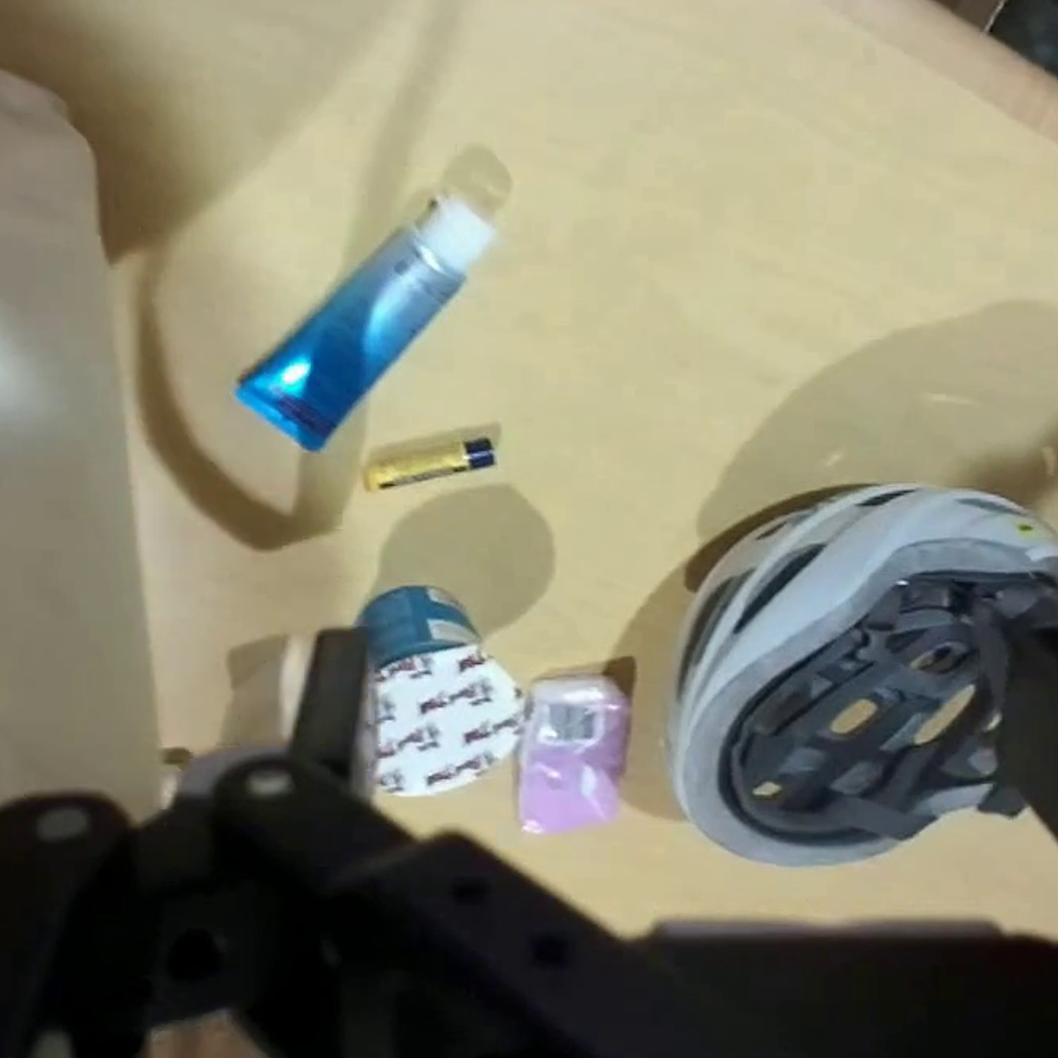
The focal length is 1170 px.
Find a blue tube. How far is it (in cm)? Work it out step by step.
Pixel: (362, 327)
Opposite edges: (274, 422), (463, 204)
Size in pixels = √((463 - 274)² + (422 - 204)²) = 289 px
True size ≈ 14.2 cm
Depth = focal length · true size / size in pixels = 1170 · 14.2 / 289 = 57.5 cm
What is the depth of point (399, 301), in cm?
55.0
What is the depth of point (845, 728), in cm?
66.8
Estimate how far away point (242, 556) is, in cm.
63.5
